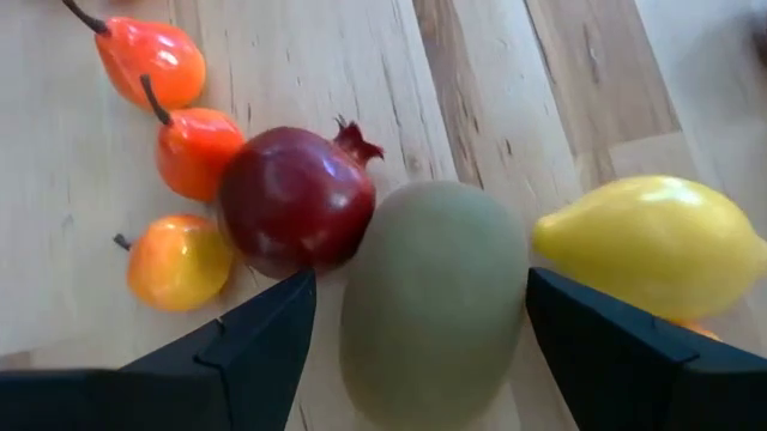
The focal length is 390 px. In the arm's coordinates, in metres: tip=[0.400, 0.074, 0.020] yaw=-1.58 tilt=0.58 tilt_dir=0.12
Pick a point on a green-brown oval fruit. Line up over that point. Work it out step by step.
Green-brown oval fruit: pixel (433, 298)
Spot straight below the gripper: (428, 282)
Error right in the image ≈ 0.001 m
Error up in the image ≈ -0.005 m
Image right, in the arm's axes = (cos(yaw), sin(yaw)) = (cos(-1.58), sin(-1.58)) = (-0.009, -1.000)
Image up, in the arm's axes = (-sin(yaw), cos(yaw)) = (1.000, -0.009)
Move = error right × image right + error up × image up = 0.001 × (-0.009, -1.000) + (-0.005) × (1.000, -0.009) = (-0.005, -0.001) m
New position = tip + move = (0.400, 0.074) + (-0.005, -0.001) = (0.395, 0.073) m
Length of the move = √((-0.005)² + (-0.001)²) = 0.005 m
Lined up before moving (within 0.02 m)? 0.005 < 0.02, so yes
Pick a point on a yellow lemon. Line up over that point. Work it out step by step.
Yellow lemon: pixel (648, 244)
Spot straight below the gripper: (428, 282)
Error right in the image ≈ 0.062 m
Error up in the image ≈ 0.010 m
Image right, in the arm's axes = (cos(yaw), sin(yaw)) = (cos(-1.58), sin(-1.58)) = (-0.009, -1.000)
Image up, in the arm's axes = (-sin(yaw), cos(yaw)) = (1.000, -0.009)
Move = error right × image right + error up × image up = 0.062 × (-0.009, -1.000) + 0.010 × (1.000, -0.009) = (0.009, -0.062) m
New position = tip + move = (0.400, 0.074) + (0.009, -0.062) = (0.409, 0.012) m
Length of the move = √(0.009² + (-0.062)²) = 0.063 m
Lined up before moving (within 0.02 m)? 0.063 ≥ 0.02, so no
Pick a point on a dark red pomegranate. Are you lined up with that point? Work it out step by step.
Dark red pomegranate: pixel (295, 196)
Spot straight below the gripper: (428, 282)
Error right in the image ≈ -0.036 m
Error up in the image ≈ 0.023 m
Image right, in the arm's axes = (cos(yaw), sin(yaw)) = (cos(-1.58), sin(-1.58)) = (-0.009, -1.000)
Image up, in the arm's axes = (-sin(yaw), cos(yaw)) = (1.000, -0.009)
Move = error right × image right + error up × image up = -0.036 × (-0.009, -1.000) + 0.023 × (1.000, -0.009) = (0.023, 0.036) m
New position = tip + move = (0.400, 0.074) + (0.023, 0.036) = (0.423, 0.110) m
Length of the move = √(0.023² + 0.036²) = 0.043 m
Lined up (within 0.02 m)? 0.043 ≥ 0.02, so no
